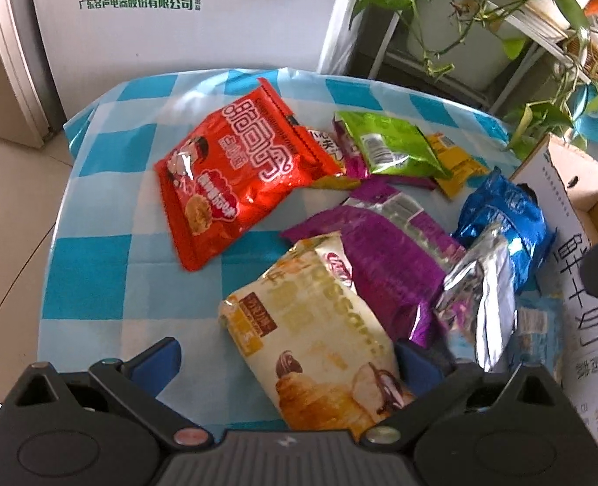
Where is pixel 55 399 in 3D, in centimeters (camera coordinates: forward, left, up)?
(5.9, 6.2, -3.9)

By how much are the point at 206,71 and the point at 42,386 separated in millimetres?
331

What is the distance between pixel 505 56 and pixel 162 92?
1.839 ft

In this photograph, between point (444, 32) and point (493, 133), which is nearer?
point (493, 133)

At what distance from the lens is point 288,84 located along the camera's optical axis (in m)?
0.316

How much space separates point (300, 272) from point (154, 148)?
166 mm

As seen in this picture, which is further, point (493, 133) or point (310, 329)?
point (493, 133)

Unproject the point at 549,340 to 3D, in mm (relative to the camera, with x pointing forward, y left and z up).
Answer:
(173, -180, -66)

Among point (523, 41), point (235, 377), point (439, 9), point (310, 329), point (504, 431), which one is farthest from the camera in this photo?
point (439, 9)

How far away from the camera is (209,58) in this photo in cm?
34.9

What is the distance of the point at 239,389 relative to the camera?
0.481 ft

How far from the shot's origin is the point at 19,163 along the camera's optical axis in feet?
1.676

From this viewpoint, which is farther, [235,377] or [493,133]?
[493,133]

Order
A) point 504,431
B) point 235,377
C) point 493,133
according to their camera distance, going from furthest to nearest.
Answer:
1. point 493,133
2. point 235,377
3. point 504,431

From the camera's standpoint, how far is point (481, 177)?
286 millimetres

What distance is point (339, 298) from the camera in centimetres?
12.4

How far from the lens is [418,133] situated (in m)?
0.255

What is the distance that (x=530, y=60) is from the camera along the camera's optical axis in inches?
14.94

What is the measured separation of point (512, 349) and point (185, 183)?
0.769 ft

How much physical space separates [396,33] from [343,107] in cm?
34.3

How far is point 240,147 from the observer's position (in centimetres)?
17.6

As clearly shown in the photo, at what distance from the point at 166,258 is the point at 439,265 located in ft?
0.502

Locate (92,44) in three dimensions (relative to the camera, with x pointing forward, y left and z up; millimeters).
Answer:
(357, 312, 315)
